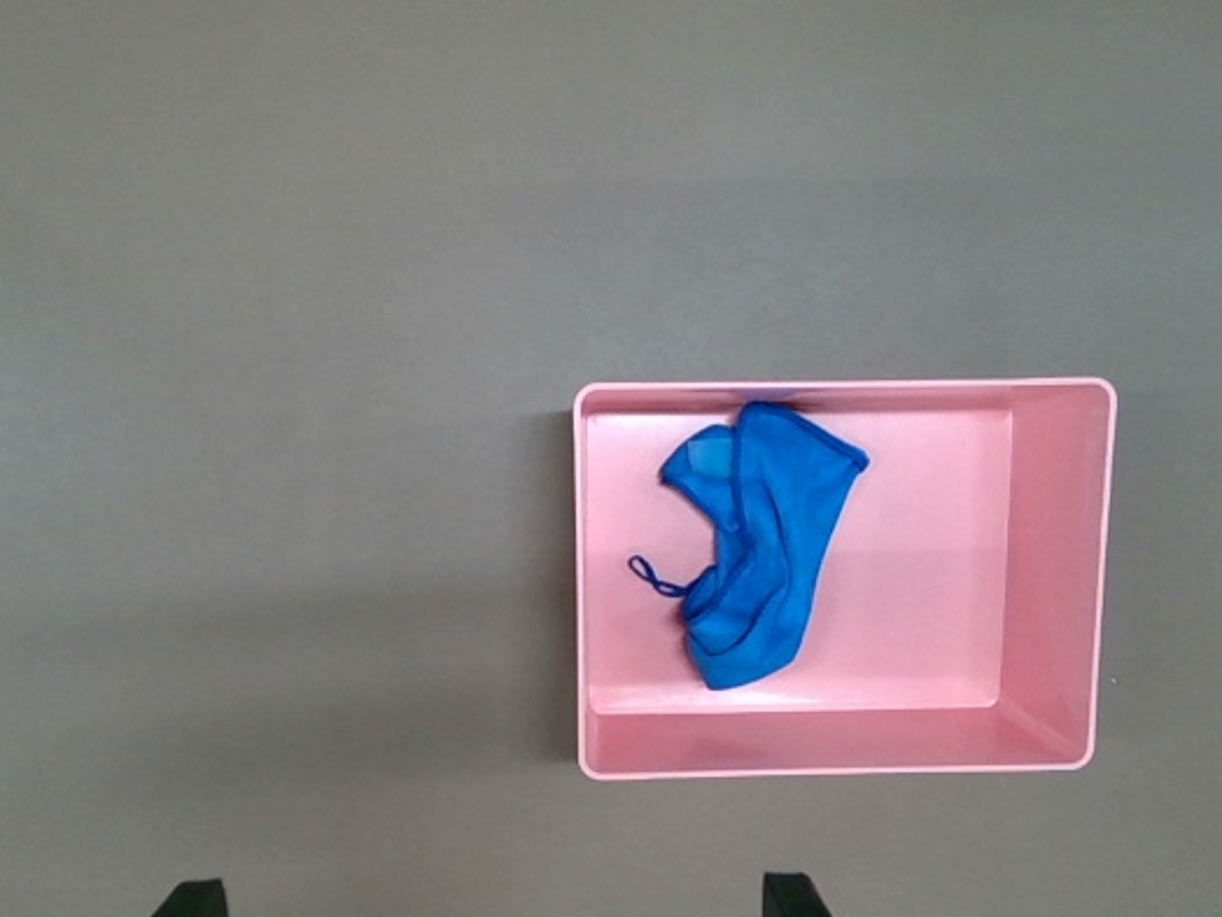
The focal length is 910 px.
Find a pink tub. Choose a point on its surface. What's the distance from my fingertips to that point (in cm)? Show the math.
Where the fingertips would meet: pixel (496, 892), depth ≈ 16.4 cm
Pink tub: pixel (952, 642), depth ≈ 64.7 cm
Ahead = object depth - fingertip depth = 64.7 - 16.4 = 48.3 cm
Right of the fingertips ≈ 29.6 cm
Down from the fingertips ≈ -0.3 cm
Distance = √(ahead² + right² + down²) = √(48.3² + 29.6² + (-0.3)²) = 56.6 cm
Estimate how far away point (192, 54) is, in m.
0.595
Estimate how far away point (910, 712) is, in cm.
64.6
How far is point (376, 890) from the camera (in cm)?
67.4
